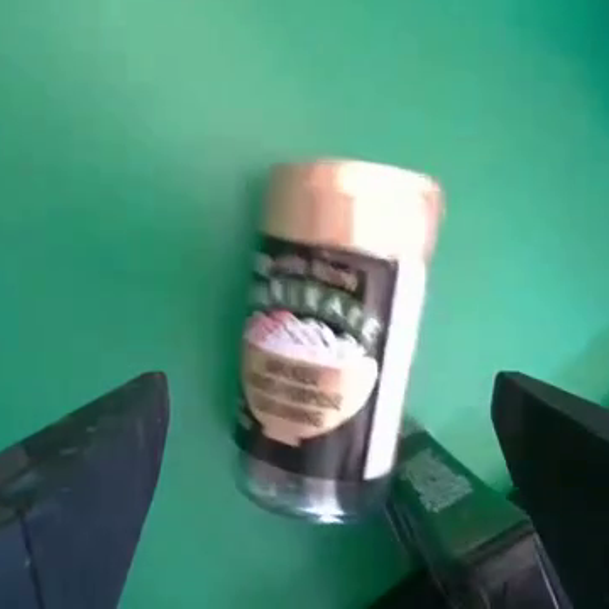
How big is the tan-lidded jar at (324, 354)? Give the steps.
Actual size ≈ 10.9 cm
Opposite edges: (294, 514), (362, 160)
Size in the image = sqrt((362 - 294)^2 + (514 - 160)^2) = 360 px
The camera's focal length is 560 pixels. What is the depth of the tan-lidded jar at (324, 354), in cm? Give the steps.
Distance = focal length * actual size / size in the image = 560 * 10.9 / 360 = 17.0 cm
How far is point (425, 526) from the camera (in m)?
0.177
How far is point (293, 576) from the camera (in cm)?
23.4
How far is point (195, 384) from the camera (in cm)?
21.6
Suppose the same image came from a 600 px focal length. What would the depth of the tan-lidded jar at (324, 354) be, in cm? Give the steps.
Distance = focal length * actual size / size in the image = 600 * 10.9 / 360 = 18.2 cm
